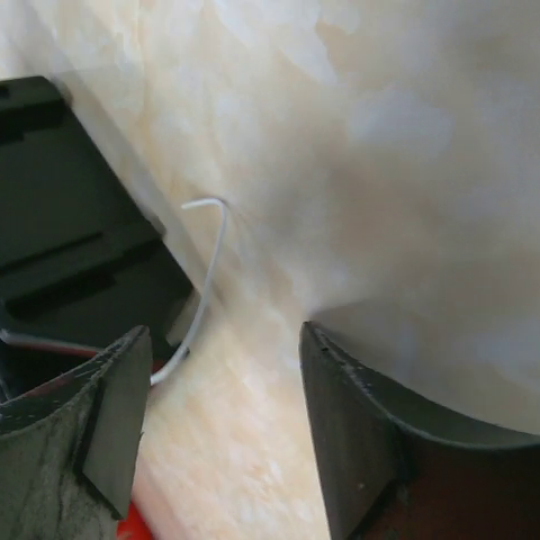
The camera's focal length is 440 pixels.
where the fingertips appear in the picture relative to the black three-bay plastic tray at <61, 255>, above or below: below
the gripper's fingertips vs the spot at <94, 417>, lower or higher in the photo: higher
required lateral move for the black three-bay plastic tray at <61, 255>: left
